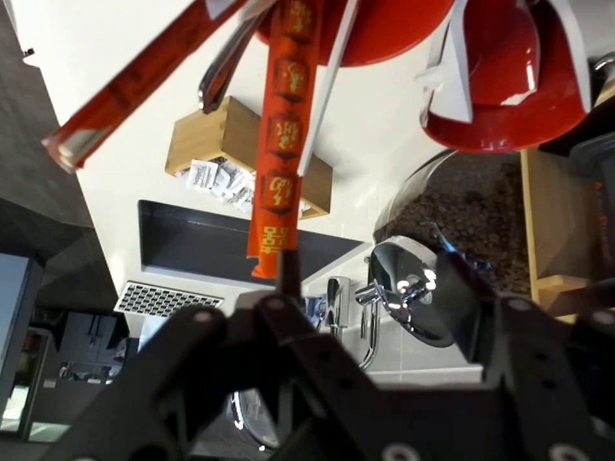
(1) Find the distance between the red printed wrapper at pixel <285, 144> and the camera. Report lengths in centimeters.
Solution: Approx. 22.8 cm.
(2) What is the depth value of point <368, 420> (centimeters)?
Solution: Approx. 7.6 cm.
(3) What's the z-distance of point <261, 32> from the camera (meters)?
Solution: Approx. 0.222 m.
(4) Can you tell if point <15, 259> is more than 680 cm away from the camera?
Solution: No.
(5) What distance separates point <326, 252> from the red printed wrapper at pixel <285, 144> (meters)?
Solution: Approx. 0.823 m.
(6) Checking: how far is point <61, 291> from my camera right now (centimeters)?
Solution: Approx. 588.5 cm.
